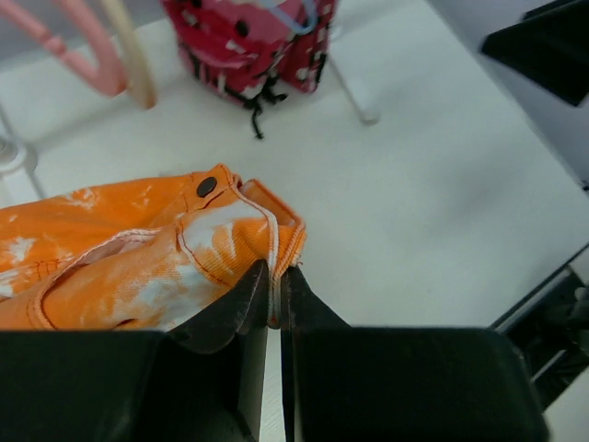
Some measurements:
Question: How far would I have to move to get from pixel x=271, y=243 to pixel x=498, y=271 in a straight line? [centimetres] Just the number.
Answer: 54.6

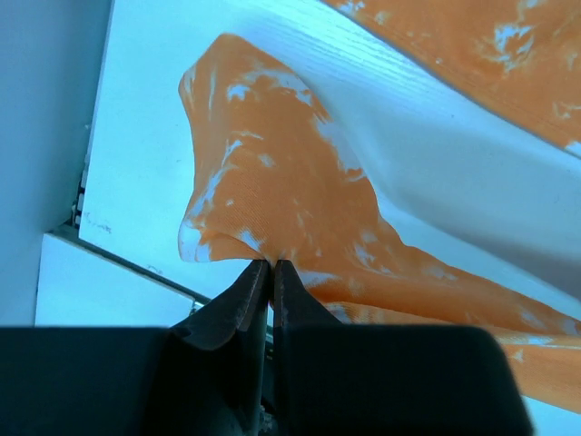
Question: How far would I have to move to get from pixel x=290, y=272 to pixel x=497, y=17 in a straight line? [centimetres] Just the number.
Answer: 24.9

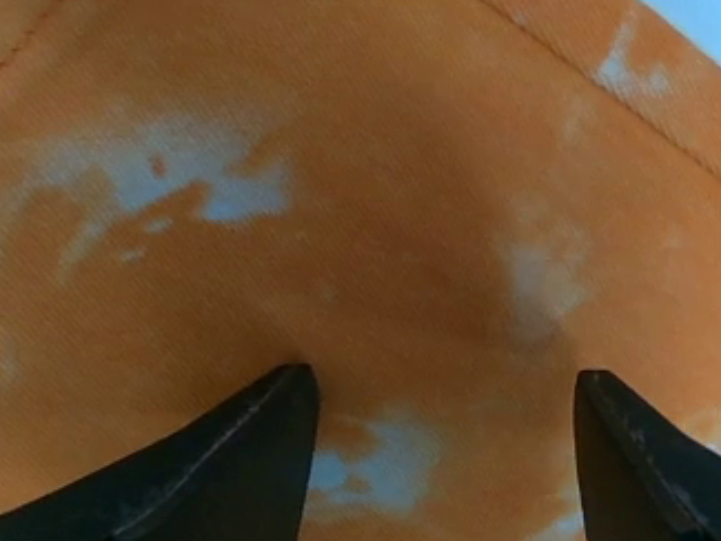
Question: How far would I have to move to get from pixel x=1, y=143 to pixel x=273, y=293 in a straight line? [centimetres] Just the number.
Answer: 4.6

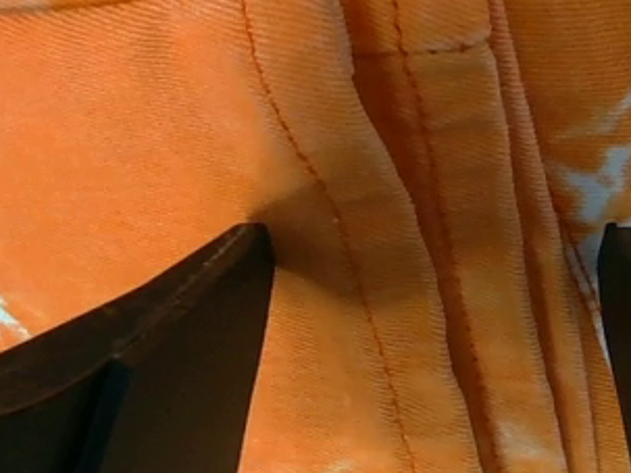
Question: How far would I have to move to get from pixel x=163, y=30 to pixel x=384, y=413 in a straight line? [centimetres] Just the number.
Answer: 7.9

